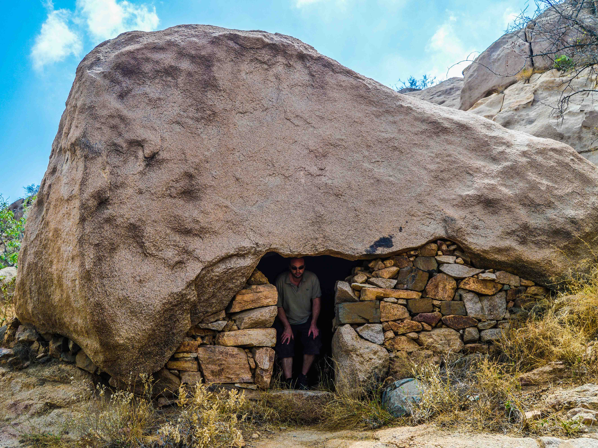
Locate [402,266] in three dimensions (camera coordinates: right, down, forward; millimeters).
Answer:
(1070, 442, 4408)

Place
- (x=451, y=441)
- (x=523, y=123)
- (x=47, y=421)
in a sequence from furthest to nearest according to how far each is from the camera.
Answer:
(x=523, y=123) > (x=47, y=421) > (x=451, y=441)

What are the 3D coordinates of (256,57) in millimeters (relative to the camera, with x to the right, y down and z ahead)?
(-465, -1825, 4686)

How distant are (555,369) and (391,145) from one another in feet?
8.47

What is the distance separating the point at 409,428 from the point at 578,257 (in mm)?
2581

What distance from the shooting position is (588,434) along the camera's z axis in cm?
283

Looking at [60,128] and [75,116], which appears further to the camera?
[60,128]

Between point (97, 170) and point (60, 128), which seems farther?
point (60, 128)

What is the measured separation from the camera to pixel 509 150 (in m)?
4.65

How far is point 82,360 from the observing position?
4.21 metres

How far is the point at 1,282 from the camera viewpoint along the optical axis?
248 inches

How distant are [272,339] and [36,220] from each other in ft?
9.11

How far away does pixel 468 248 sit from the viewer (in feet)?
14.0

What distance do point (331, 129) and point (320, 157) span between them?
0.37m

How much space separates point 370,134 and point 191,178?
6.39 feet

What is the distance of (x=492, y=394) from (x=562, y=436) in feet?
2.06

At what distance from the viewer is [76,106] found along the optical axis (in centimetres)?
430

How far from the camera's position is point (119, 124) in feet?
13.2

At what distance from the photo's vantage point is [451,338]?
4312 mm

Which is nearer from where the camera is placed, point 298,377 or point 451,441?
point 451,441

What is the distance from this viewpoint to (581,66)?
6441 millimetres

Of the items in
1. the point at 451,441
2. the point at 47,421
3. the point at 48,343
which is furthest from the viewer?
the point at 48,343

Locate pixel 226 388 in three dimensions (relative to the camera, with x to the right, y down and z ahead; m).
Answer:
(-0.69, 1.56, 4.07)
